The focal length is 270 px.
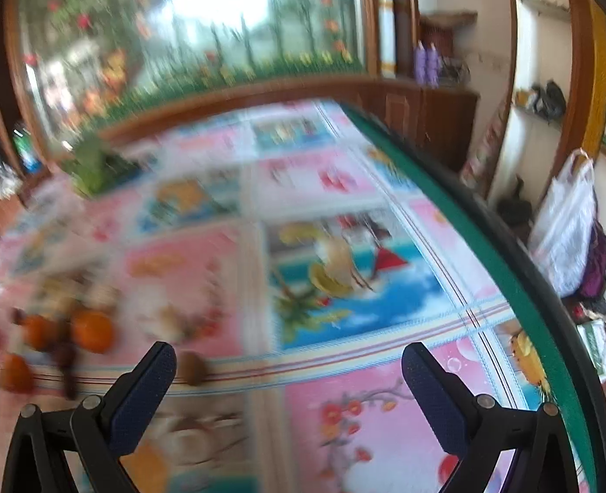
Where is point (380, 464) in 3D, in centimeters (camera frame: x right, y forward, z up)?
(4.0, 9.6, -10.5)

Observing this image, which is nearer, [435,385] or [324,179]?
[435,385]

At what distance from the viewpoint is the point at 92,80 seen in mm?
797

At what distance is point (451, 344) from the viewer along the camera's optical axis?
14.1cm

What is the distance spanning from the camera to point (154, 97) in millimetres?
986

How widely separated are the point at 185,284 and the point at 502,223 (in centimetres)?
29.2

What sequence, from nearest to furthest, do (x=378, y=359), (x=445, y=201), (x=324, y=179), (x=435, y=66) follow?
(x=378, y=359) → (x=445, y=201) → (x=324, y=179) → (x=435, y=66)

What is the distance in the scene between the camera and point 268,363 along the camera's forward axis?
0.474ft

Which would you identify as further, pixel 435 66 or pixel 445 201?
pixel 435 66

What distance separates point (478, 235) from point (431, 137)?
1250 millimetres

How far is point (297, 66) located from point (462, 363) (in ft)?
4.346

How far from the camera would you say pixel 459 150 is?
1293mm

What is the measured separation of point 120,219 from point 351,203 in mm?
272

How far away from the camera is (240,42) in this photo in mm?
961

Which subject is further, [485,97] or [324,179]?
[485,97]

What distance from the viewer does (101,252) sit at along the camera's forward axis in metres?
0.232

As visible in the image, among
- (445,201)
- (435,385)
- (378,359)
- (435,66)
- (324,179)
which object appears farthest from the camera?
(435,66)

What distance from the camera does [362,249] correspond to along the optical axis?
0.210 metres

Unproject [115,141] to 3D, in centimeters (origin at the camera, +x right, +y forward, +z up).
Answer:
(-87.5, 98.4, 52.0)

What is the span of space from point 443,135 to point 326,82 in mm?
666

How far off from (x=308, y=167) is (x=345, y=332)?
222 mm

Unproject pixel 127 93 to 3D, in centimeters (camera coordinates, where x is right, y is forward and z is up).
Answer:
(-80.8, 92.7, 74.5)

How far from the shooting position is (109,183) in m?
0.355
